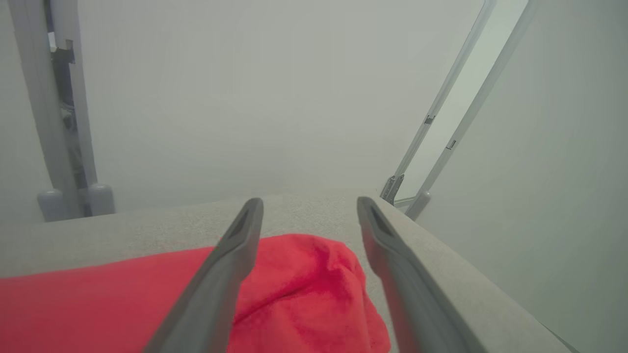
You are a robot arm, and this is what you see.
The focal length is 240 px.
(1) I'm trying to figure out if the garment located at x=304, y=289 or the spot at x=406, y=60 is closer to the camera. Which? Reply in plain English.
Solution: Closer: the garment located at x=304, y=289
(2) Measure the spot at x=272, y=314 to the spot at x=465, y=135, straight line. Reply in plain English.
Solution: Estimated: 34.1in.
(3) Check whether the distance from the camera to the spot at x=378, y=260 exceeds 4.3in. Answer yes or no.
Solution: no
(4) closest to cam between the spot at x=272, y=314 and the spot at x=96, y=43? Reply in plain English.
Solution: The spot at x=272, y=314, it seems.
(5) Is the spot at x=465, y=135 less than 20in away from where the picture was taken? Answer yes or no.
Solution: no
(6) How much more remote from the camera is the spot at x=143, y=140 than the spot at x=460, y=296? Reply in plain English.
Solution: It's 5.8in deeper.
